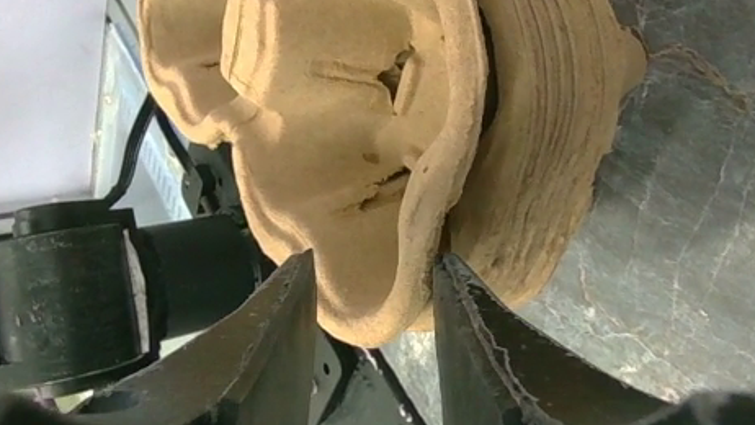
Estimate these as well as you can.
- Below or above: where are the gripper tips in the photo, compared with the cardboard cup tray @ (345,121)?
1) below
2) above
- 1) below
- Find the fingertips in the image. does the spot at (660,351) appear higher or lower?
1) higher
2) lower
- 2) lower
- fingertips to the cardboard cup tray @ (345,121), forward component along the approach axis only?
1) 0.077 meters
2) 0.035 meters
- 1) 0.077 meters
